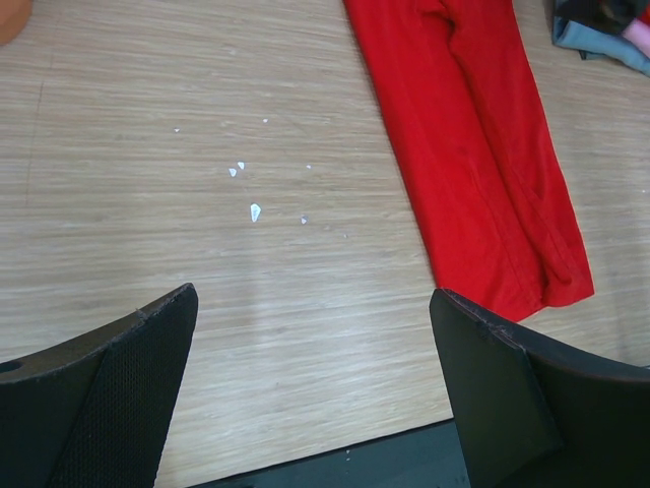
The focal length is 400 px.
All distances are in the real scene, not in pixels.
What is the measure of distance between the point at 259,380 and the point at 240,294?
7.7 centimetres

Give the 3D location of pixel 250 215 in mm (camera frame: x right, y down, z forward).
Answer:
(-69, -28, 363)

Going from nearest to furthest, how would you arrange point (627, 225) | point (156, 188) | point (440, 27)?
point (156, 188) → point (440, 27) → point (627, 225)

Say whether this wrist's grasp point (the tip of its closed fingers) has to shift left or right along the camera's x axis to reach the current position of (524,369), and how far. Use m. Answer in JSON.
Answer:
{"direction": "right", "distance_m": 0.046}

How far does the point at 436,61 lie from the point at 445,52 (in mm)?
21

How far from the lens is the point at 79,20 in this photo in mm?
331

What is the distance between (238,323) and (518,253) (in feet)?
1.090

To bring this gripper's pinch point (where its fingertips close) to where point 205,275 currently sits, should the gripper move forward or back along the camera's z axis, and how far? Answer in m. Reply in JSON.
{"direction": "forward", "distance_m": 0.193}

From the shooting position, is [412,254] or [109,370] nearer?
[109,370]

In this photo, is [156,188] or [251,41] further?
[251,41]

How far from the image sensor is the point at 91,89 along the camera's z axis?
0.328 metres

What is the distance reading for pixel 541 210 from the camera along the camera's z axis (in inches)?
19.20

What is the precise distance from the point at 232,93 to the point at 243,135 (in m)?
0.042

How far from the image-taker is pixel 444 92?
45.8 cm

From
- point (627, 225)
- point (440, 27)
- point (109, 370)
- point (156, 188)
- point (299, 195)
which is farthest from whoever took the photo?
point (627, 225)

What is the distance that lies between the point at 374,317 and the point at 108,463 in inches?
12.73

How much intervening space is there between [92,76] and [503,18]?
481 mm

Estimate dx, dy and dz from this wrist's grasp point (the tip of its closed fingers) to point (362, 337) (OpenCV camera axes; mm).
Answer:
(38, 70, 238)

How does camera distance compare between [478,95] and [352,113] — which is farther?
[478,95]

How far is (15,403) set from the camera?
6.0 cm

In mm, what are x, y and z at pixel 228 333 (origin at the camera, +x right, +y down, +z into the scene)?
(-84, 76, 343)

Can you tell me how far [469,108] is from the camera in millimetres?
469

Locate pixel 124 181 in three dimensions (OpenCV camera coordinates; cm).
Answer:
(-16.7, -5.4, 32.9)

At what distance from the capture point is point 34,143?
309mm

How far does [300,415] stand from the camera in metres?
0.357

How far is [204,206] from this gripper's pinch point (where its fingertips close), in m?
0.231

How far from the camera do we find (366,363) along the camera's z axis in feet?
1.266
